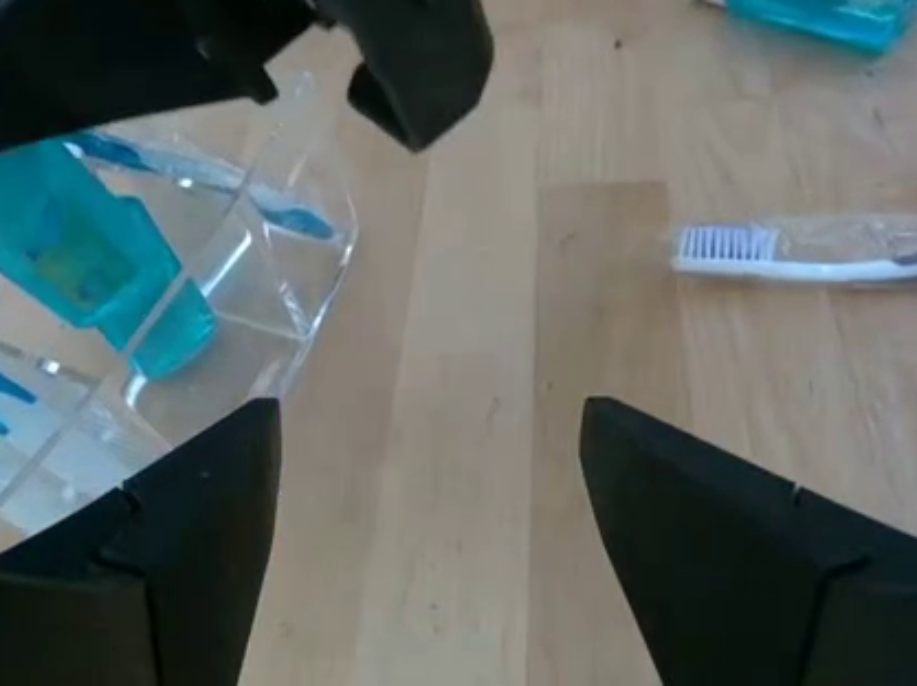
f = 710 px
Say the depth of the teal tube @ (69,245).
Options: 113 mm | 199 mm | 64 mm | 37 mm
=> 199 mm
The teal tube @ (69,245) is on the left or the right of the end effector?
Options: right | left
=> left
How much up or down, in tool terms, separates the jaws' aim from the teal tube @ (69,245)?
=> 1 mm up
